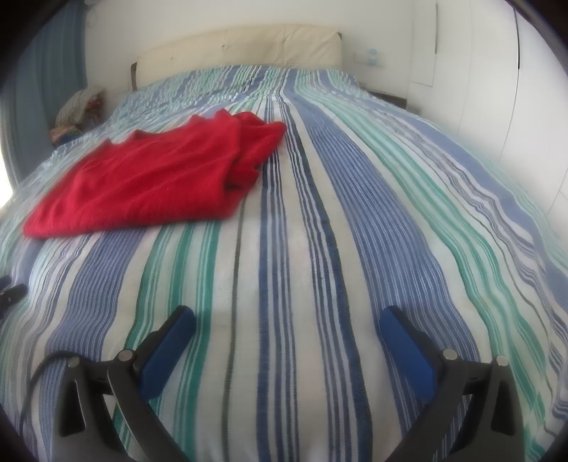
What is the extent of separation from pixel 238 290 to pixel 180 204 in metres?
0.08

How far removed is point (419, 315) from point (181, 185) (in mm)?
176

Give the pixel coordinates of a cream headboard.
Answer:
(241, 50)

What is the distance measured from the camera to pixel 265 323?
9.4cm

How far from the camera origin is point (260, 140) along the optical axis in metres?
0.21

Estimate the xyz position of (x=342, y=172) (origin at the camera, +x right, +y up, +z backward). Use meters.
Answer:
(0.052, 0.066, -0.192)

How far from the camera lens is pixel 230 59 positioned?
1.07m

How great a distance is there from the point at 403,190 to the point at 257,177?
0.13 meters

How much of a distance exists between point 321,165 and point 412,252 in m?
0.12

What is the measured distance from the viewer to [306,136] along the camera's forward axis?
0.26 metres

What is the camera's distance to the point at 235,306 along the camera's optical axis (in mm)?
99

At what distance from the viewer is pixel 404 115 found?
1.195 feet

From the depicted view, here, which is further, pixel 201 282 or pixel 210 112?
pixel 210 112

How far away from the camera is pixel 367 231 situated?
0.14 m

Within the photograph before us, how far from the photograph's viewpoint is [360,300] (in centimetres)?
10.1

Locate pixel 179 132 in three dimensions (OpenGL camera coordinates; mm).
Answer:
(-168, 174, -284)

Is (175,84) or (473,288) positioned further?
(175,84)

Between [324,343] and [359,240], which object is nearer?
[324,343]
